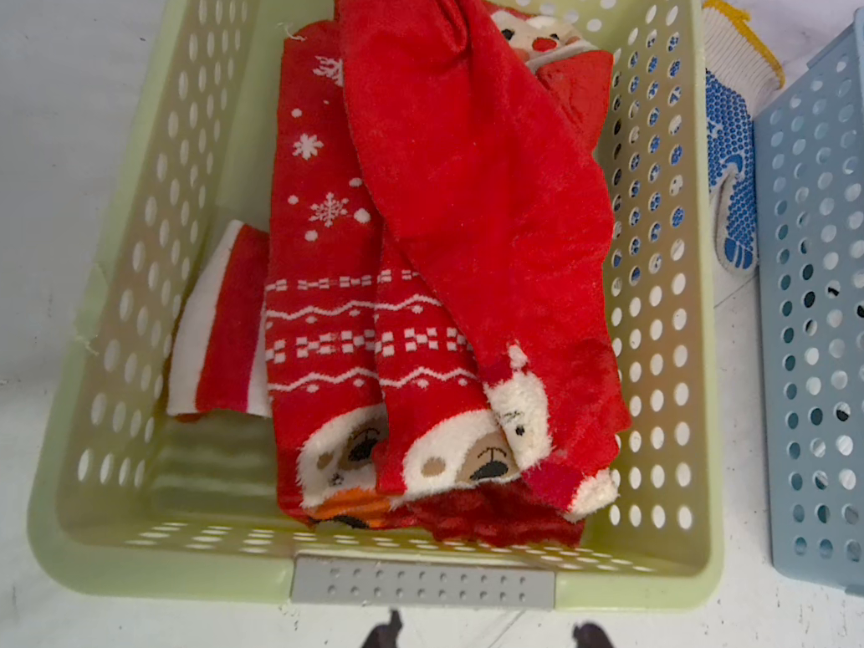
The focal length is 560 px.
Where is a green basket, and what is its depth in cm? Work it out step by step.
Position in the image: (159, 502)
Edge pixels: (107, 216), (708, 232)
Size in the image = sqrt((708 - 107)^2 + (232 - 216)^2) = 601 px
Actual size ≈ 21.1 cm
Depth = focal length * actual size / size in the image = 560 * 21.1 / 601 = 19.7 cm
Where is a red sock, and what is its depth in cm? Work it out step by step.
Position in the image: (483, 175)
Edge pixels: (420, 273), (602, 174)
Size in the image = sqrt((602 - 420)^2 + (273 - 174)^2) = 207 px
Actual size ≈ 7.9 cm
Depth = focal length * actual size / size in the image = 560 * 7.9 / 207 = 21.4 cm
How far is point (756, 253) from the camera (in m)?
0.35
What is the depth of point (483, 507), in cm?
23.5
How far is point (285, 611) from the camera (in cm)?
22.4
